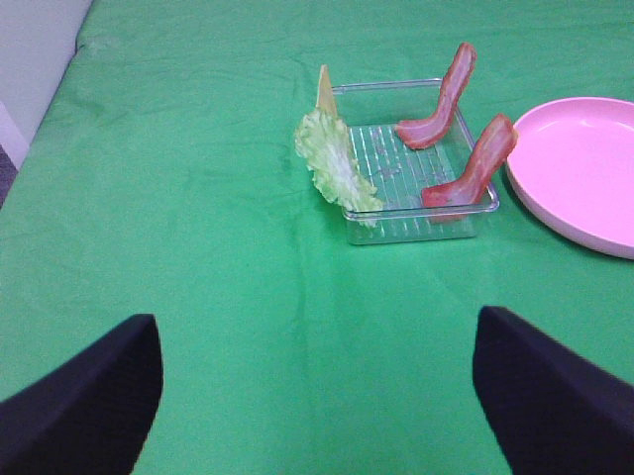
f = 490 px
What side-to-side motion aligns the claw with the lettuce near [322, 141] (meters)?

The off-center distance of the lettuce near [322, 141] from the gripper centerline is 0.011 meters right.

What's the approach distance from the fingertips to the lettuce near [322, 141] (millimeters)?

Looking down the gripper's axis, the fingertips are behind the lettuce near [322, 141] by 330 millimeters.

